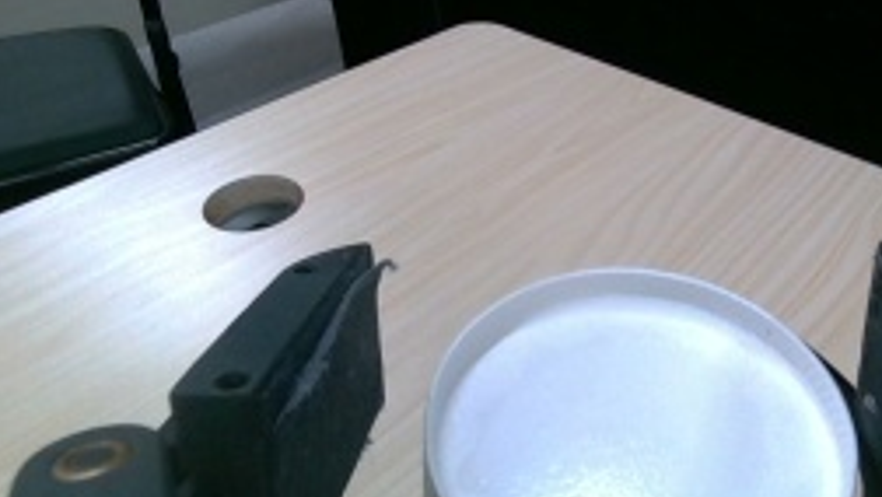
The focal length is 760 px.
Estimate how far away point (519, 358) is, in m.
0.118
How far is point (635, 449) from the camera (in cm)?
10.5
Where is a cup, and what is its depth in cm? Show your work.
Position in the image: (642, 488)
Edge pixels: (428, 467), (855, 467)
Size in the image = 855 − 428 = 427 px
Physical size ≈ 5.8 cm
Depth = focal length × physical size / size in the image = 760 × 5.8 / 427 = 10.3 cm
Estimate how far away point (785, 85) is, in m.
1.068
